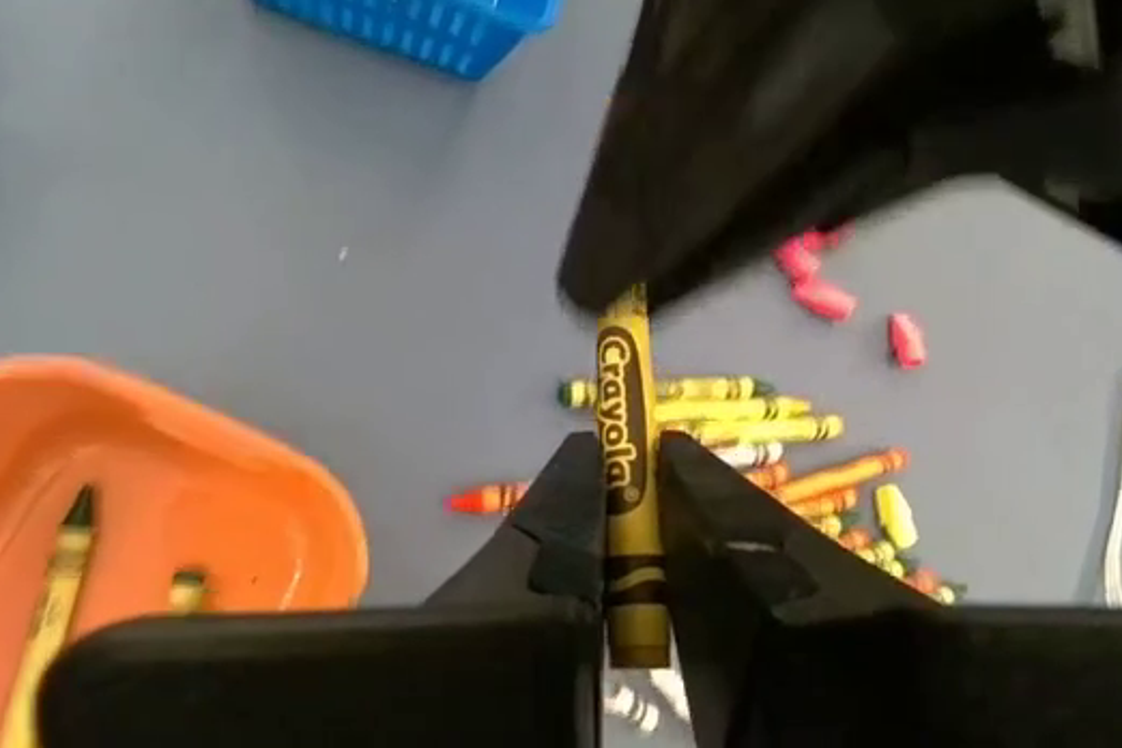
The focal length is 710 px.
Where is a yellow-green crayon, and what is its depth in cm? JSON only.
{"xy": [628, 428], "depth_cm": 10.2}
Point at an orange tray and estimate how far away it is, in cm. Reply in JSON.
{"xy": [39, 424], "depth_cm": 18.4}
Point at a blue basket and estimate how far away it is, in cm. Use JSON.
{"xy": [450, 20], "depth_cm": 22.6}
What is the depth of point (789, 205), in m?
0.110
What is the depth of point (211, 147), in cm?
23.4
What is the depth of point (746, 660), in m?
0.064
